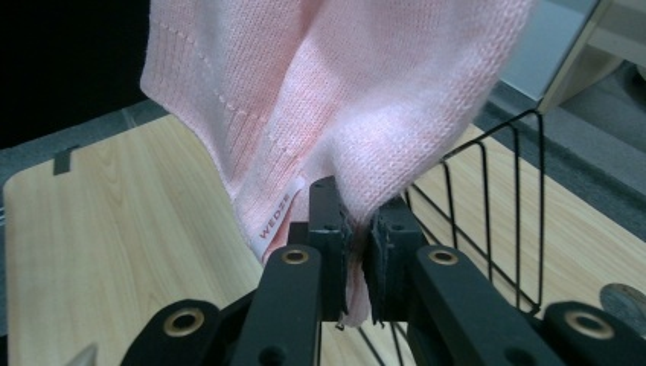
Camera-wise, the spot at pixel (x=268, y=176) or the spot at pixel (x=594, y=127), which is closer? spot at pixel (x=268, y=176)
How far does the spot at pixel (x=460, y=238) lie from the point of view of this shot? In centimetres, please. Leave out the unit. 36.6
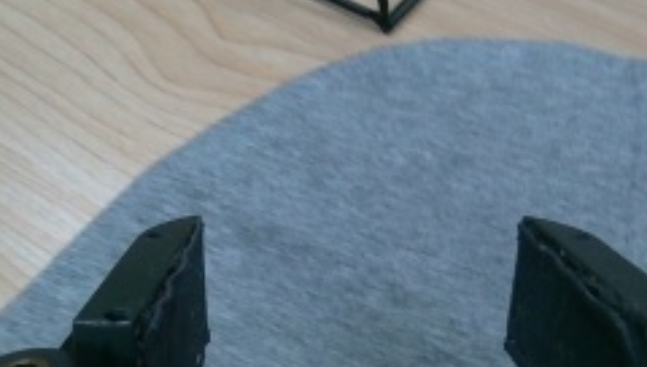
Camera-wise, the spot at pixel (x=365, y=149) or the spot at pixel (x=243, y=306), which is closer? spot at pixel (x=243, y=306)
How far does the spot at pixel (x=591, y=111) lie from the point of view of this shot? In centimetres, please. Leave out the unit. 17.7
